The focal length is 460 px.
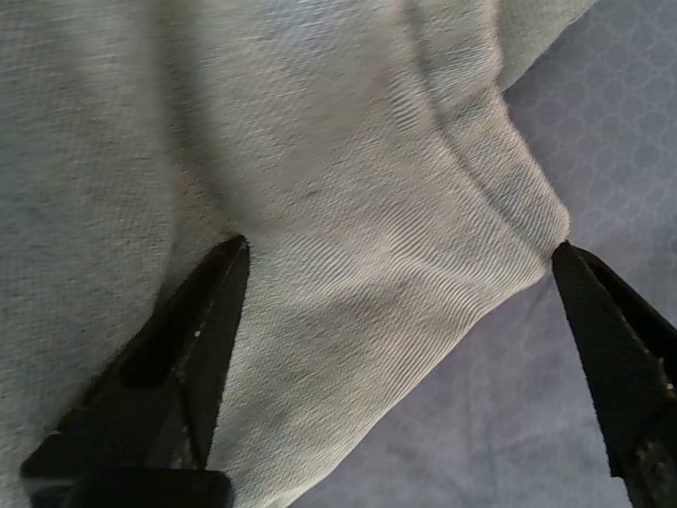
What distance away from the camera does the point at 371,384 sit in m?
0.121

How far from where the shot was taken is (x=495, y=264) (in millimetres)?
111

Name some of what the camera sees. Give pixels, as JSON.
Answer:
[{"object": "denim shorts", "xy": [333, 176]}, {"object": "sheet", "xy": [651, 140]}]

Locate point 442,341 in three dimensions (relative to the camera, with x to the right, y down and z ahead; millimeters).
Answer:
(28, 24, 121)

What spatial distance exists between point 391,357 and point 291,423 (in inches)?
1.24

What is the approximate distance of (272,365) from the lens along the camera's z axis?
118 mm

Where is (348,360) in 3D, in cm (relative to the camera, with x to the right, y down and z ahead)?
(0.3, 2.8, 11.9)

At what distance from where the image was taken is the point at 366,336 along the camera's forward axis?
119 millimetres

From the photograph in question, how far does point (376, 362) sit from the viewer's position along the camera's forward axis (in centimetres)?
12.0

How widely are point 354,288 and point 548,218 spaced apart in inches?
2.01

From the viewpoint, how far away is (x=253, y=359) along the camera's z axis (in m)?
0.117

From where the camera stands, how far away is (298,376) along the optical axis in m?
0.120

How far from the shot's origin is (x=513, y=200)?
0.107 m

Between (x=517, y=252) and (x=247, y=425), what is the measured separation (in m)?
0.082
